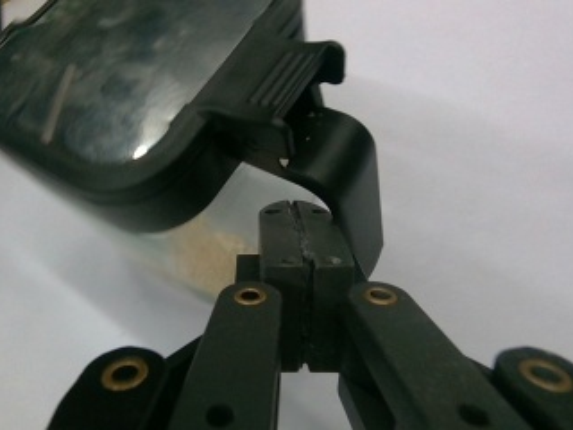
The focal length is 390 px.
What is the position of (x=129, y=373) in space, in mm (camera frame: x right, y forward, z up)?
(-23, 56, -24)

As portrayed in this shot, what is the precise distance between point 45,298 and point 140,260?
0.147 ft

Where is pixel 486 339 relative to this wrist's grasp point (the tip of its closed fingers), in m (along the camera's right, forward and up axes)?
(0.062, 0.016, -0.033)

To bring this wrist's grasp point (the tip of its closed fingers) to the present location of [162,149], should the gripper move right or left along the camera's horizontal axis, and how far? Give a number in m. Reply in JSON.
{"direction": "left", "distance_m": 0.028}

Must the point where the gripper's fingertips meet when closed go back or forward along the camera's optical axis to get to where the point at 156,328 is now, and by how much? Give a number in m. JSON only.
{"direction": "forward", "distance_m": 0.034}

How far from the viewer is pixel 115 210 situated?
8.6cm

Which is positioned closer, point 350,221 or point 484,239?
point 350,221

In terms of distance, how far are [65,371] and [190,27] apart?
0.434ft

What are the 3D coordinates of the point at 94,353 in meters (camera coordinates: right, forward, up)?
(-0.075, 0.145, -0.054)

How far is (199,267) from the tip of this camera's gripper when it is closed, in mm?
59

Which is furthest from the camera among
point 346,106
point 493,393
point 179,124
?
point 346,106

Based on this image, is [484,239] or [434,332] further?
[484,239]

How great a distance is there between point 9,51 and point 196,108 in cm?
7.0

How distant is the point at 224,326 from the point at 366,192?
0.045 m

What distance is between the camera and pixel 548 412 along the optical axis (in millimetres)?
51

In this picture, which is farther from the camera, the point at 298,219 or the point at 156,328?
the point at 156,328

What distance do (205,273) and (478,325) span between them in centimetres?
9.9

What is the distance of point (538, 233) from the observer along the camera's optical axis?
143 millimetres

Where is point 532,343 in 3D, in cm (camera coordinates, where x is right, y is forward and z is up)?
(7.6, 12.6, -4.0)

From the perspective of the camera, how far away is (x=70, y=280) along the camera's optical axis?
162 mm

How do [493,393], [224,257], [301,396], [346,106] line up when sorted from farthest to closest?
[346,106] → [224,257] → [301,396] → [493,393]

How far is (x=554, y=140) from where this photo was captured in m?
0.160

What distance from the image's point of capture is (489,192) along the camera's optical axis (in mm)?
153

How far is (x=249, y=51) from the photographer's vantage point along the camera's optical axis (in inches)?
3.50

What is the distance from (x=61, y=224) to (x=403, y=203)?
0.506ft

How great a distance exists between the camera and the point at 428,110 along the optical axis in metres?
0.177

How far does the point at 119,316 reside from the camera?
15.1 centimetres
